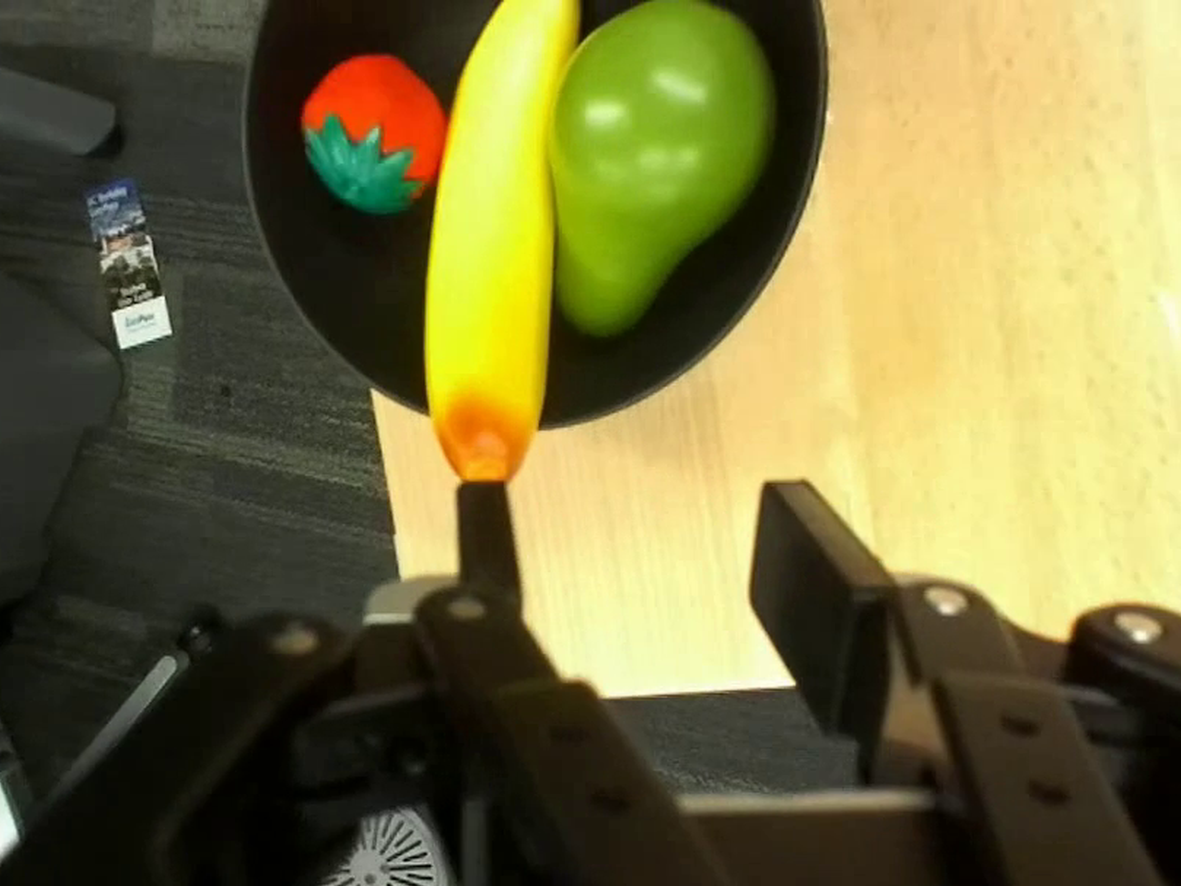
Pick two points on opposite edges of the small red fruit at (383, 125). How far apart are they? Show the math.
True span ≈ 4.6 cm
Endpoints: (324, 185), (425, 84)
Span in the image = √((425 − 324)² + (185 − 84)²) = 143 px
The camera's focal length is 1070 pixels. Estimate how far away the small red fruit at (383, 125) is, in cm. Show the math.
Distance = focal length × true span / span in the image = 1070 × 4.6 / 143 = 34.4 cm
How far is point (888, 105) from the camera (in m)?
0.326
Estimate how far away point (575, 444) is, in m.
0.378
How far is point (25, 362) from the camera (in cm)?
123.4
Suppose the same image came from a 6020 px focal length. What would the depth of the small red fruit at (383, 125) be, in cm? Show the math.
Distance = focal length × true span / span in the image = 6020 × 4.6 / 143 = 193.7 cm
